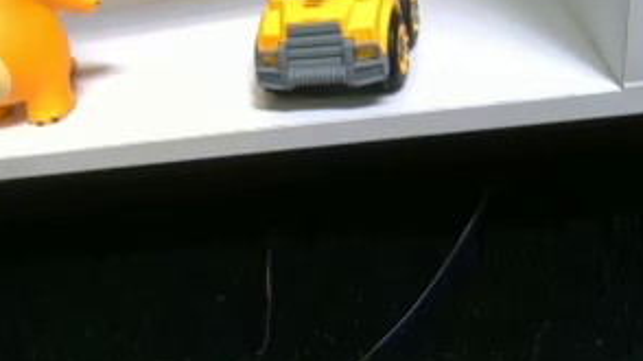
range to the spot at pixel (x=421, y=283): 34.0 cm
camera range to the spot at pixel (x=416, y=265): 35.1 cm
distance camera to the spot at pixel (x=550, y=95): 28.9 cm
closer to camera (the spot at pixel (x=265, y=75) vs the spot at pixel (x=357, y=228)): the spot at pixel (x=265, y=75)
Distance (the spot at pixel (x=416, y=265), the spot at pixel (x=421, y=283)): 1.3 cm
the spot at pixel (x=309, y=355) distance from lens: 31.1 cm
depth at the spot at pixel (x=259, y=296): 34.8 cm
